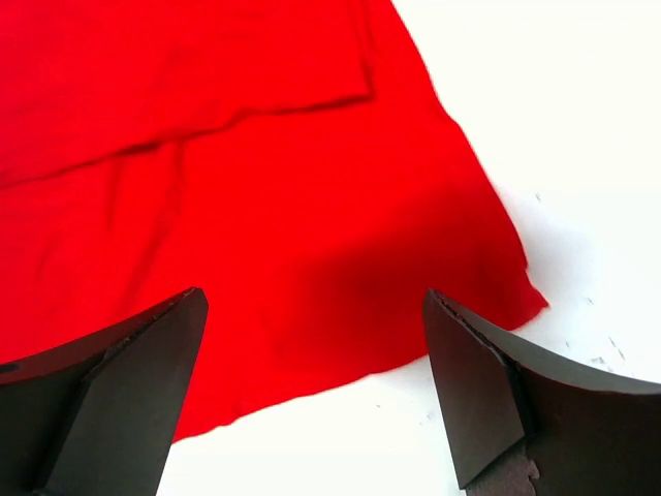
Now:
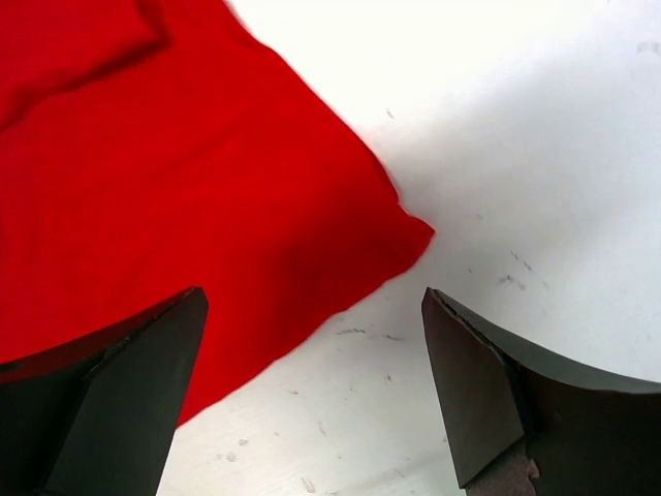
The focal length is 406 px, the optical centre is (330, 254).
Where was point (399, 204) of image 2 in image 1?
[526, 270]
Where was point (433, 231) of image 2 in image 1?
[546, 304]
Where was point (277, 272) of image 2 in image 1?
[399, 301]
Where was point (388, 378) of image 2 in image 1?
hidden
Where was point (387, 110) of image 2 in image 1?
[538, 194]
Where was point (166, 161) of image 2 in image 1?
[337, 189]
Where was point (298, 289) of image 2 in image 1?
[413, 320]
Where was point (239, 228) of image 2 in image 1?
[379, 258]
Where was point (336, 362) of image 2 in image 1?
[423, 389]
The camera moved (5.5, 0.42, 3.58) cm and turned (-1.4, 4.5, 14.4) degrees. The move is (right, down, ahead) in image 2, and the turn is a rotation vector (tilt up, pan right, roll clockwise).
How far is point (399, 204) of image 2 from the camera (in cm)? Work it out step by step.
Same point in image 1: (526, 270)
Lens distortion: small
Without the rotation = (526, 270) rotated by (1.4, -4.5, -14.4) degrees = (485, 216)
Parallax in x = 485 - 399 = 86 px
Pixels from centre = 485 - 330 = 155 px
Depth = (focal length · move right - pixels from centre · move ahead) / parallax = (406 · 5.5 - 155 · 3.58) / 86 = (2233 - 554.9) / 86 = 1678.1 / 86 = 19.5 cm
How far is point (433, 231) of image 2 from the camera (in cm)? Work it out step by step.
Same point in image 1: (546, 304)
Lens distortion: small
Without the rotation = (546, 304) rotated by (1.4, -4.5, -14.4) degrees = (511, 243)
Parallax in x = 511 - 433 = 78 px
Pixels from centre = 511 - 330 = 181 px
Depth = (focal length · move right - pixels from centre · move ahead) / parallax = (406 · 5.5 - 181 · 3.58) / 78 = (2233 - 647.98) / 78 = 1585.02 / 78 = 20.3 cm
